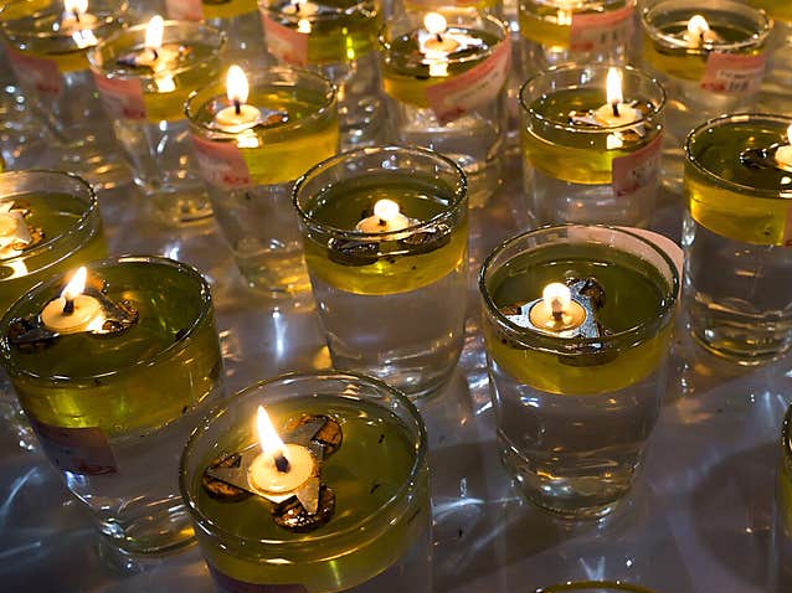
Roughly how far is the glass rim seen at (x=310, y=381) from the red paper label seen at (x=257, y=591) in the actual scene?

7.4 centimeters

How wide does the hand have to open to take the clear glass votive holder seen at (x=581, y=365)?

5.9 centimeters

